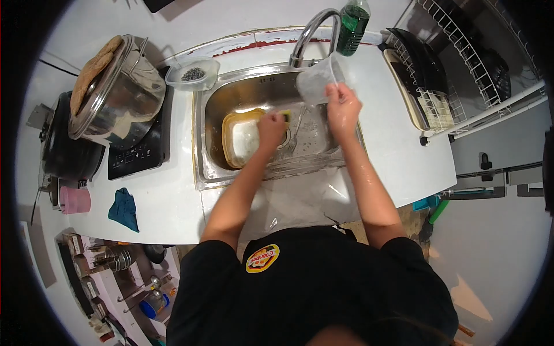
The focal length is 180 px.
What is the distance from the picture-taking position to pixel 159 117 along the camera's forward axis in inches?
15.31

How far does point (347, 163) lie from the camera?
333 mm

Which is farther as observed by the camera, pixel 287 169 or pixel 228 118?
pixel 228 118

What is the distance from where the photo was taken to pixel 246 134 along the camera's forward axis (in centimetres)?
62.6

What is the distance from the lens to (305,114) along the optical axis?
650 mm

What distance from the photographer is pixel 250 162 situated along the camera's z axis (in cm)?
37.7

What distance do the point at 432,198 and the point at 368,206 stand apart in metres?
1.424

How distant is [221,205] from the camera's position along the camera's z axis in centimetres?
33.6

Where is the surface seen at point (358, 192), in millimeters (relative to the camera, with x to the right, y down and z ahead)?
(143, 43, 322)

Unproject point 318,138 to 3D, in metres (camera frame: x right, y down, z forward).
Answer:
(0.126, -0.114, 0.640)

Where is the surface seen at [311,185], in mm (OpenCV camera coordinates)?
(65, 40, 434)

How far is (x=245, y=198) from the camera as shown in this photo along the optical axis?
35.4cm

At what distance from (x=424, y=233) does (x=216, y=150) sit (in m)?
1.798

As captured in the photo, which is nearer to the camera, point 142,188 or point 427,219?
point 142,188

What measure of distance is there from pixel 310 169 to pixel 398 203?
0.283 meters

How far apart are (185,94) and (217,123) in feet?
0.489

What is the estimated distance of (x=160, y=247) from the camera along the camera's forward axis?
104.6cm

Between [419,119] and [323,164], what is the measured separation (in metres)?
0.373

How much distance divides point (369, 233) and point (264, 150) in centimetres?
29.0

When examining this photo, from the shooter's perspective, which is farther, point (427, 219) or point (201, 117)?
point (427, 219)

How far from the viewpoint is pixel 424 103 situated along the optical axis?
40.3 centimetres
